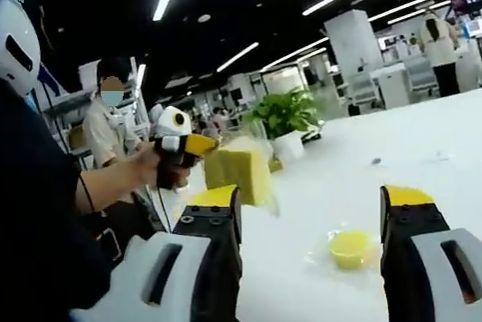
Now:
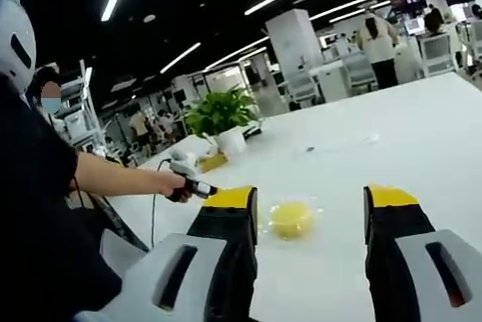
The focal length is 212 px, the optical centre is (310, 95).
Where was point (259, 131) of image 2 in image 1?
[319, 136]
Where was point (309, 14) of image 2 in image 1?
[368, 15]
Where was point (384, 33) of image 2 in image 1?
[445, 35]
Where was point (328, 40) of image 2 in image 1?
[388, 42]
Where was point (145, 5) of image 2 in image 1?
[198, 5]
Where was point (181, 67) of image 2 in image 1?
[238, 66]
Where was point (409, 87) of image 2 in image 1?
[475, 95]
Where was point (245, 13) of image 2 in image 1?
[304, 13]
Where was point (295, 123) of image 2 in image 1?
[357, 130]
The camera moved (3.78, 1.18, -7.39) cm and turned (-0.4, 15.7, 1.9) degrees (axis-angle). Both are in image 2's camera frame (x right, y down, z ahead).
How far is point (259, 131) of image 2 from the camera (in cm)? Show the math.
Match in image 1: (319, 136)
Lens distortion: small
With the camera's turn undone = (319, 136) rotated by (0.4, -15.7, -1.9) degrees = (261, 136)
Shift in y = 136 - 131 = 5 px, too small to triangulate
Depth by eye ≈ 116.9 cm
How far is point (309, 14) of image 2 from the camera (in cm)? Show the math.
Match in image 1: (368, 15)
Lens distortion: too large to triangulate
Depth by eye ≈ 577.8 cm
